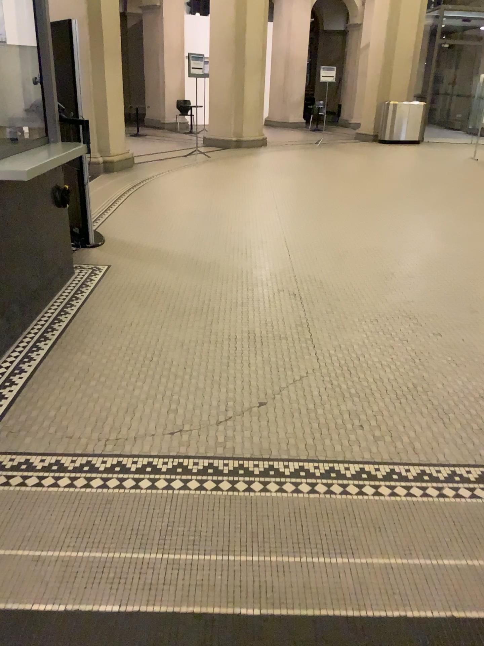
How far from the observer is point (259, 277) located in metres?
4.26

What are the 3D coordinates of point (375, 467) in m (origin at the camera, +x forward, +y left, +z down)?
(2.21, -0.56, 0.62)

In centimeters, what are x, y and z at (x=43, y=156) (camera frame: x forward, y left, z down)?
(329, 122, -98)

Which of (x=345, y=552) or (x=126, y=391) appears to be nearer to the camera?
(x=345, y=552)

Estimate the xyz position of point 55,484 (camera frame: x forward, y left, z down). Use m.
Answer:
(2.06, 0.72, 0.65)

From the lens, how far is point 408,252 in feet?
16.3

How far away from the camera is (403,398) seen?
2.71 metres

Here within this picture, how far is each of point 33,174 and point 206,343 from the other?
1.36 m

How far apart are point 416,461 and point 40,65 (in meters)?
3.32

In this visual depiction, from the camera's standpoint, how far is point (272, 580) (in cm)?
170

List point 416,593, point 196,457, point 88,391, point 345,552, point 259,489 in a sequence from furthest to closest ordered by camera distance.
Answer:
point 88,391 → point 196,457 → point 259,489 → point 345,552 → point 416,593

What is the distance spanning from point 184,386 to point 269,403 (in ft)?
1.49

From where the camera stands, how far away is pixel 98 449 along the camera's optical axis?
2256mm

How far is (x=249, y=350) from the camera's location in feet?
10.3

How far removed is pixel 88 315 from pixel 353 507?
219 cm

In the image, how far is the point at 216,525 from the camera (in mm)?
1904

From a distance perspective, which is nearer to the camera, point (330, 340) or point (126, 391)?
point (126, 391)

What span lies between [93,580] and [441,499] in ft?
4.23

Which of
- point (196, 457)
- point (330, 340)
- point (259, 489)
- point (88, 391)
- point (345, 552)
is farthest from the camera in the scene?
point (330, 340)

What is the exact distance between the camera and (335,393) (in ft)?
8.96

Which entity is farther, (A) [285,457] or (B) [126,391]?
(B) [126,391]

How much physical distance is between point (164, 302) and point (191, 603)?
2369mm

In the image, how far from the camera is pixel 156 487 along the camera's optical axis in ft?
6.78
